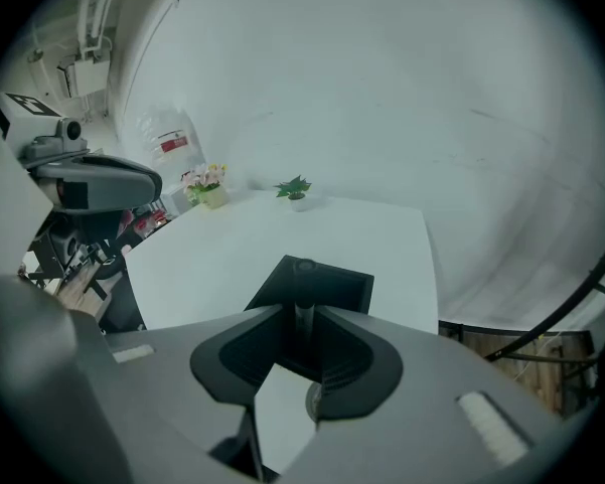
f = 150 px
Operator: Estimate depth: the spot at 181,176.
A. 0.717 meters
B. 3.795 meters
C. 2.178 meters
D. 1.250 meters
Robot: A
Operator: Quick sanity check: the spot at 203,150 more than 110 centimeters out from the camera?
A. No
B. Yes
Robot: A
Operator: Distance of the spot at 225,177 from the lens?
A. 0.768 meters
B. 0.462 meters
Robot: A
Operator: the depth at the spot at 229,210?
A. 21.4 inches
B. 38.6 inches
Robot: A
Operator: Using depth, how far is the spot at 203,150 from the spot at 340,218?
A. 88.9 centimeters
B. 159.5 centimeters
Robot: A
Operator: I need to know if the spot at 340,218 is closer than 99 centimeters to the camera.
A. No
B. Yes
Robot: B
